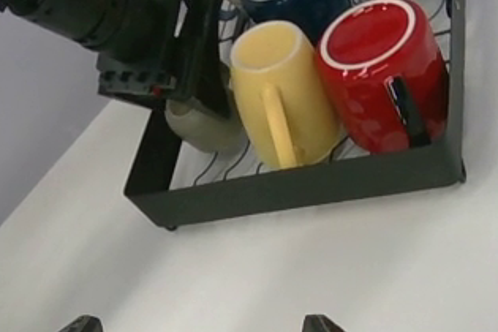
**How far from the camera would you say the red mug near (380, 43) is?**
432 mm

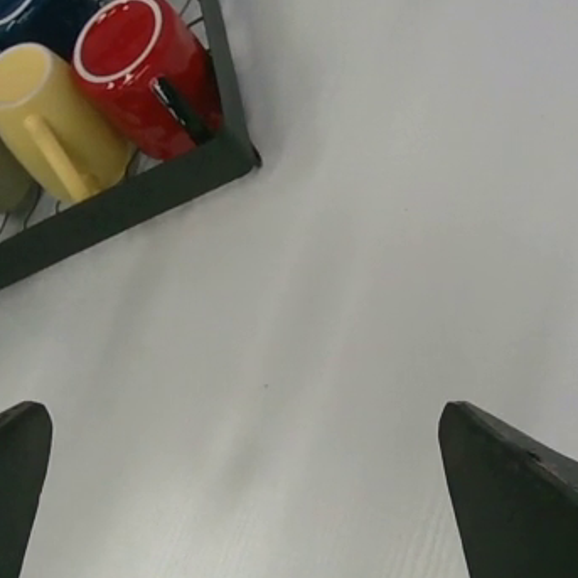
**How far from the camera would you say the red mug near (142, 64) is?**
426 mm

